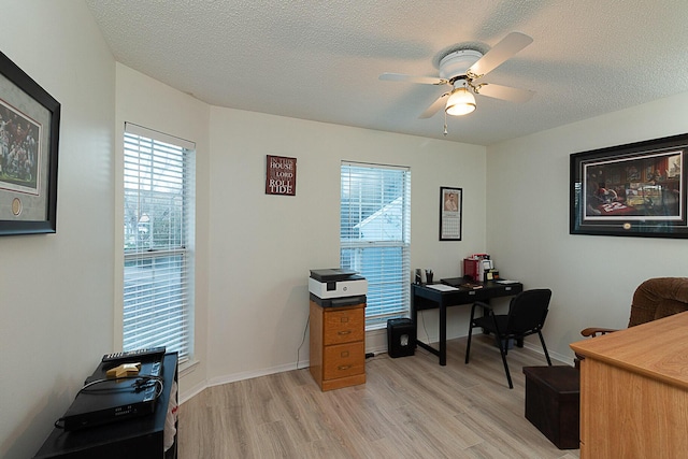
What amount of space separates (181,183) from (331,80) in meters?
1.44

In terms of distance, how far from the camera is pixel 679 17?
152 cm

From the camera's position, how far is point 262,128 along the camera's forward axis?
2.93 metres

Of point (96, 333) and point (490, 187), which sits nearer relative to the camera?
point (96, 333)

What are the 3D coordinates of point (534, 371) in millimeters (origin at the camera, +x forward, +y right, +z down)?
(2227, 1373, 1021)

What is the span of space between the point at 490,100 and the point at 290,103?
1697 mm

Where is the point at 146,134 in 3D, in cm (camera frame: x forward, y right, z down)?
(217, -138, -66)

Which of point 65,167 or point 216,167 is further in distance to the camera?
point 216,167

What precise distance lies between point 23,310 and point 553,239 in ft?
13.3

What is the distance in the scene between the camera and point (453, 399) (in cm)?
255

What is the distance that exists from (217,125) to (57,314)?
196cm

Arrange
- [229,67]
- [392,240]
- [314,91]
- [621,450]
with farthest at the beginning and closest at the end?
[392,240] → [314,91] → [229,67] → [621,450]

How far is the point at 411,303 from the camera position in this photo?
3.63 meters

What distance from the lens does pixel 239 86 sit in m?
2.35

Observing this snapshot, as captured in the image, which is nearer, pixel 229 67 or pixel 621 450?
pixel 621 450

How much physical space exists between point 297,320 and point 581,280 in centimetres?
286

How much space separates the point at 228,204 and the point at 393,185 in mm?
1853

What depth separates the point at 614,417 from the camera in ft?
3.46

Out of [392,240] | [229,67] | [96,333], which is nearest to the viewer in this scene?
[96,333]

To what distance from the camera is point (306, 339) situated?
123 inches

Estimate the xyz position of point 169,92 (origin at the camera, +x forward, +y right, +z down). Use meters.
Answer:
(2.34, -1.32, -1.03)

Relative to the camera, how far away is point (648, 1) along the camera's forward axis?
1.42m

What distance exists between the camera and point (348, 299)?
9.07 ft
